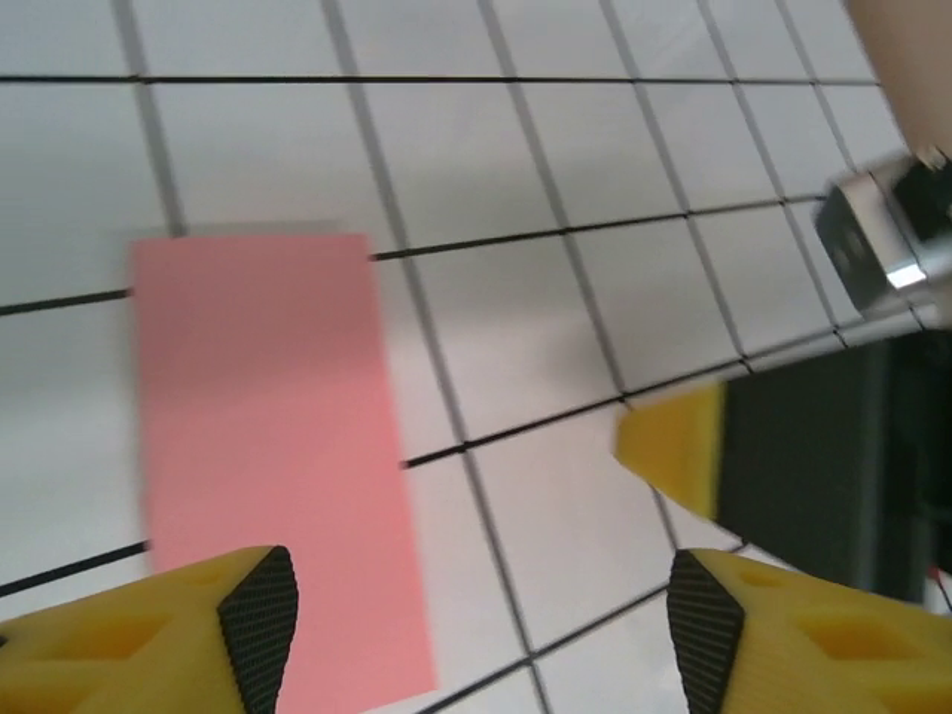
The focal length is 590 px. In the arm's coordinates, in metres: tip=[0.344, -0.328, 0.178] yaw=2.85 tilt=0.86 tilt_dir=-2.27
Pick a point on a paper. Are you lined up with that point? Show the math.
Paper: pixel (268, 446)
Spot straight below the gripper: (305, 558)
Gap right in the image ≈ -0.019 m
Gap up in the image ≈ 0.045 m
Image right, in the arm's axes = (cos(yaw), sin(yaw)) = (cos(2.85), sin(2.85)) = (-0.958, 0.287)
Image up, in the arm's axes = (-sin(yaw), cos(yaw)) = (-0.287, -0.958)
Move = gap right × image right + gap up × image up = -0.019 × (-0.958, 0.287) + 0.045 × (-0.287, -0.958) = (0.005, -0.049) m
Target = tip + move = (0.344, -0.328) + (0.005, -0.049) = (0.349, -0.377) m
Distance to move = √(0.005² + (-0.049)²) = 0.049 m
Lined up (within 0.02 m)? 0.049 ≥ 0.02, so no
